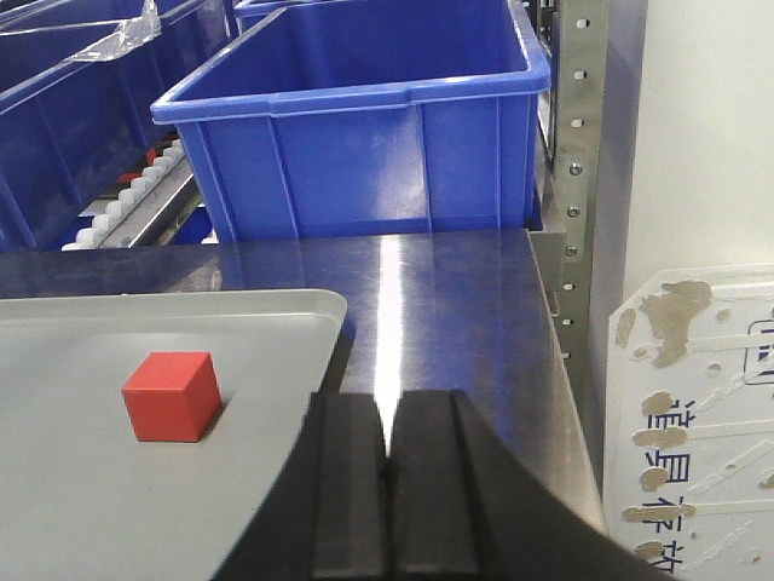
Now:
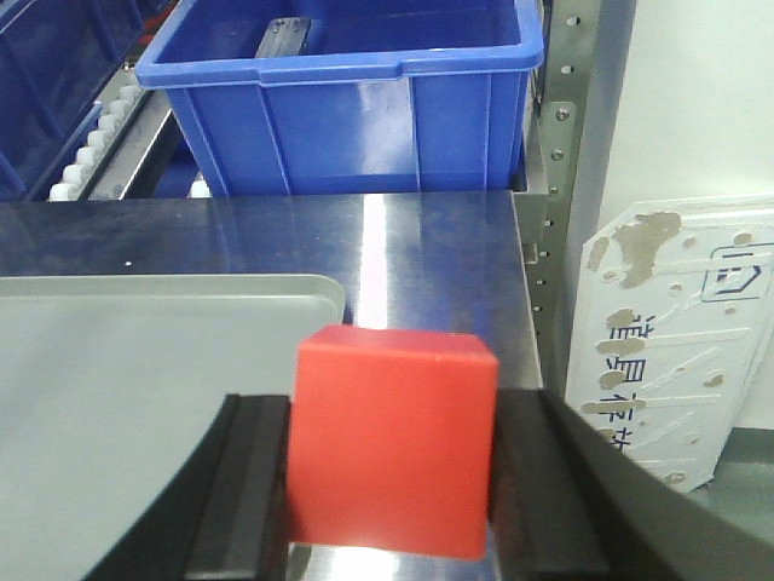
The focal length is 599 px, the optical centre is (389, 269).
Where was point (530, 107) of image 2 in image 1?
[542, 162]
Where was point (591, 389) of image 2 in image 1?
[632, 490]
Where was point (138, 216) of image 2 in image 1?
[141, 258]
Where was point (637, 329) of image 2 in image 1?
[677, 417]
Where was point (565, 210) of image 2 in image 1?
[586, 275]
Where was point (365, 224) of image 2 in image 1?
[374, 257]
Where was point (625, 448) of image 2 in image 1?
[677, 567]
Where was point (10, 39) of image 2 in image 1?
[42, 107]
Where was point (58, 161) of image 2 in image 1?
[74, 227]
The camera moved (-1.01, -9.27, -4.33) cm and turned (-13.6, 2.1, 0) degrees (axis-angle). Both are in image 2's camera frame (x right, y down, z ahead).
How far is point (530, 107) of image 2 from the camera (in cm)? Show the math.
In image 1: (542, 162)
Lens distortion: small
Corrected for the turn = (542, 162) rotated by (13.6, -2.1, 0) degrees = (529, 7)
Disparity in y = 7 - 107 = -100 px
Pixels from centre = 7 - 269 = -262 px
Depth = (focal length · move down - pixels from centre · move ahead) / disparity = (599 · (-9.27) - (-262) · (-4.33)) / (-100) = (-5552.73 - 1134.46) / (-100) = -6687.19 / (-100) = 66.9 cm
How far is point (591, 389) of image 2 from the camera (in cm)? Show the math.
In image 1: (632, 490)
Lens distortion: small
Corrected for the turn = (632, 490) rotated by (13.6, -2.1, 0) degrees = (594, 337)
Disparity in y = 337 - 389 = -52 px
Pixels from centre = 337 - 269 = 68 px
Depth = (focal length · move down - pixels from centre · move ahead) / disparity = (599 · (-9.27) - 68 · (-4.33)) / (-52) = (-5552.73 - (-294.44)) / (-52) = -5258.29 / (-52) = 101.1 cm
